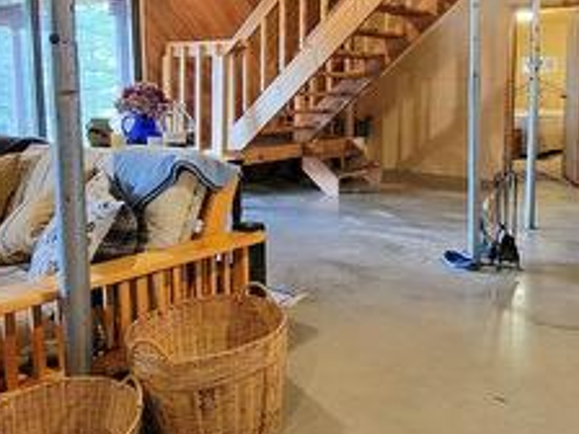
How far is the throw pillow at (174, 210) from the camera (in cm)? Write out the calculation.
Edges: (142, 248), (206, 188)
True size ≈ 34.0 cm
Apparent size = √((206 − 142)² + (248 − 188)²) = 88 px
Focal length ≈ 590 px
Distance from the camera = focal length × true size ÷ apparent size = 590 × 34.0 ÷ 88 = 228.0 cm
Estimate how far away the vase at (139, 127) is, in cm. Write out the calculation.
Edges: (121, 128), (161, 129)
True size ≈ 24.7 cm
Apparent size = √((161 − 121)² + (129 − 128)²) = 40 px
Distance from the camera = focal length × true size ÷ apparent size = 590 × 24.7 ÷ 40 = 364.3 cm
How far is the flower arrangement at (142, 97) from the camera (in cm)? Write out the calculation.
Edges: (117, 97), (168, 104)
True size ≈ 32.1 cm
Apparent size = √((168 − 117)² + (104 − 97)²) = 51 px
Distance from the camera = focal length × true size ÷ apparent size = 590 × 32.1 ÷ 51 = 371.4 cm
